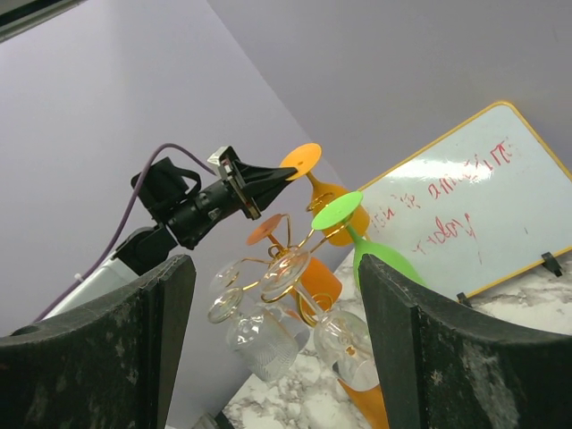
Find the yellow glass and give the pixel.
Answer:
(329, 195)

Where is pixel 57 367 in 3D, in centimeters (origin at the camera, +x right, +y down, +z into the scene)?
(-4.2, 2.7, 6.3)

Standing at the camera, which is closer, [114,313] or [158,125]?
[114,313]

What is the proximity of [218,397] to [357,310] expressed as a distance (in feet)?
1.397

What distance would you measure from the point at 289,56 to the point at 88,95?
49.1cm

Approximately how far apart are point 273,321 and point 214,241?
1.642 ft

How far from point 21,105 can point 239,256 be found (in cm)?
59.2

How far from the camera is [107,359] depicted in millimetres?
79

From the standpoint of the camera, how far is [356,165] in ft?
3.369

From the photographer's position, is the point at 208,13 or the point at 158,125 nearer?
the point at 158,125

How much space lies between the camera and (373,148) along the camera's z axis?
0.934 m

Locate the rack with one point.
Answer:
(274,252)

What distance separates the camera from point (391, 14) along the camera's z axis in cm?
65.2

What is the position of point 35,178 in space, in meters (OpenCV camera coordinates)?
(-0.542, -0.083, 0.740)

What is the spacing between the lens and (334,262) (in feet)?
3.550

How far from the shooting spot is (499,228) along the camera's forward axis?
0.610 metres

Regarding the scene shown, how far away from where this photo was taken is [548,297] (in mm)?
551

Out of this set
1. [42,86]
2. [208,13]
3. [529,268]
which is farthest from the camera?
[208,13]

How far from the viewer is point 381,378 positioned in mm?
114
